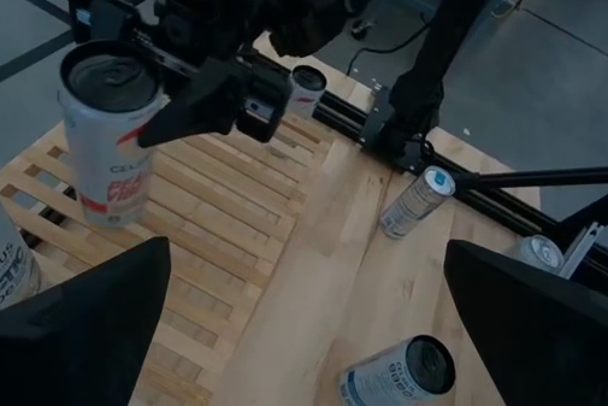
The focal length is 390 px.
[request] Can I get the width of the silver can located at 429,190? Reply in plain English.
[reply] To fit around the silver can located at 429,190, the fingers should spread 0.049 metres.
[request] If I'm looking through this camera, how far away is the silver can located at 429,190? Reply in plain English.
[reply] The image puts the silver can located at 429,190 at a depth of 0.567 metres.
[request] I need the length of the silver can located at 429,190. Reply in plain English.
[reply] The longest visible dimension of the silver can located at 429,190 is 0.141 metres.
